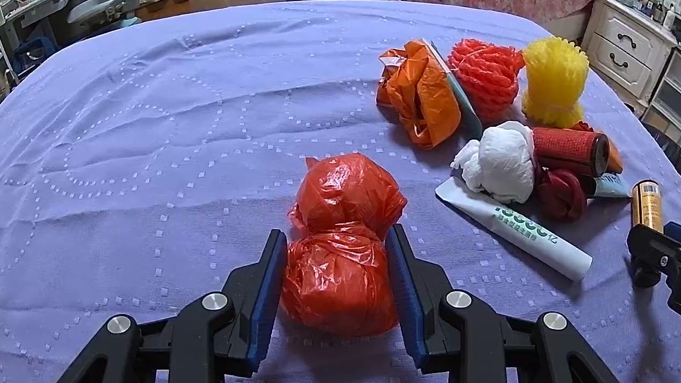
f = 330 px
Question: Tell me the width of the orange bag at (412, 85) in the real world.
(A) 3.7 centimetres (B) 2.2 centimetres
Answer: (A) 3.7 centimetres

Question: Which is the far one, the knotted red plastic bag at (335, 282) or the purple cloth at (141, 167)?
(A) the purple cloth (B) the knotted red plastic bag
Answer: (A) the purple cloth

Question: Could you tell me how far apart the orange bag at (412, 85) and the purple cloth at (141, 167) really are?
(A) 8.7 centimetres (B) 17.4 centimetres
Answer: (B) 17.4 centimetres

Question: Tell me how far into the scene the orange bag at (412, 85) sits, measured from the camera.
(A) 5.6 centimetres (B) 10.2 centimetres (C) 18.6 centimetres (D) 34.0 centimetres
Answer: (C) 18.6 centimetres

